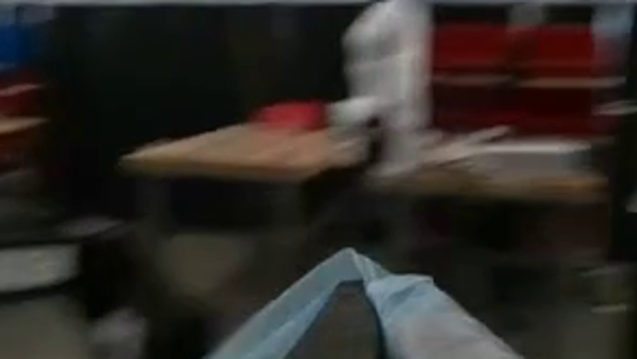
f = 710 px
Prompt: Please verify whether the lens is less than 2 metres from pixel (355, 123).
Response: no

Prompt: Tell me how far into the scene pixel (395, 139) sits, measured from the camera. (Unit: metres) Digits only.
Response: 2.50

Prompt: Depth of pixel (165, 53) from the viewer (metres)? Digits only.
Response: 4.53

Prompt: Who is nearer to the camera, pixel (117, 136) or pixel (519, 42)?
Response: pixel (519, 42)

